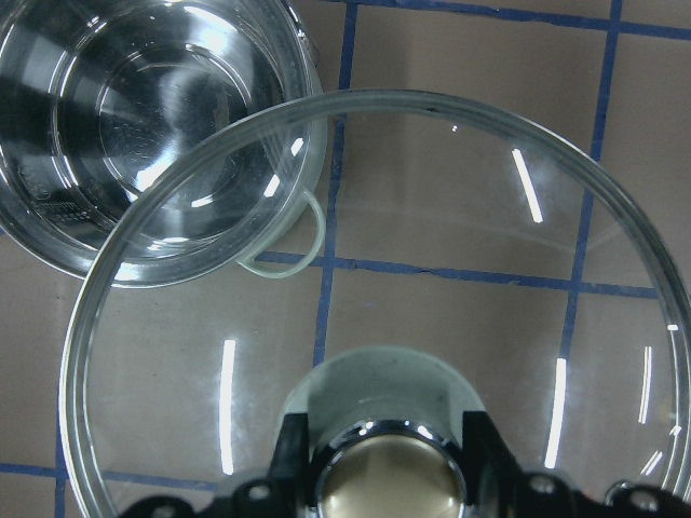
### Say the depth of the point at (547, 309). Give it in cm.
48.2 centimeters

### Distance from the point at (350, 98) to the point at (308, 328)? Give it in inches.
13.1 inches

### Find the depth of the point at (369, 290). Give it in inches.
18.9 inches

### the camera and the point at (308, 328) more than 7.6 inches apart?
yes

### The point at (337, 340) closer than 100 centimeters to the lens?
yes

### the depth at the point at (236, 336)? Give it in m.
0.484 meters

